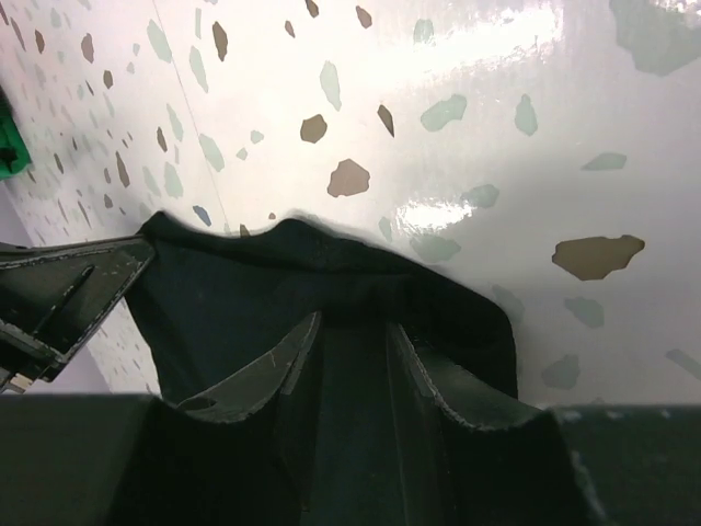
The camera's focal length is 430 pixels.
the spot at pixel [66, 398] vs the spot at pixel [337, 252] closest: The spot at pixel [66, 398].
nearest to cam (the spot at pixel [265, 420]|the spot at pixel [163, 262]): The spot at pixel [265, 420].
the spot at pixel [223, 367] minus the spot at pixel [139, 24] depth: 5.9 centimeters.
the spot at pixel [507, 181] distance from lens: 10.5 centimeters.
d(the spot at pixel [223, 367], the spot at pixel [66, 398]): 22.1 centimeters.
